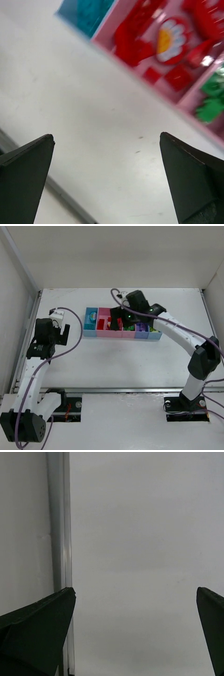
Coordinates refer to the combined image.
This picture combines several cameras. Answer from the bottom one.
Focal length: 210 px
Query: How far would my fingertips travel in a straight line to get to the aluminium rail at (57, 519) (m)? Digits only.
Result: 0.338
